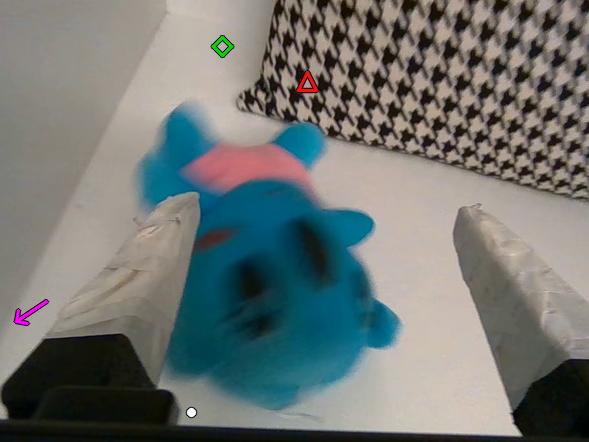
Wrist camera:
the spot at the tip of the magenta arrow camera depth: 20.4 cm.
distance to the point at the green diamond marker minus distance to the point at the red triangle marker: 9.3 cm.
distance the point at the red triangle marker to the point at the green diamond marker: 15.8 cm.
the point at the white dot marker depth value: 20.9 cm.
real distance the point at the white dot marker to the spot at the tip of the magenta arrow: 10.2 cm.
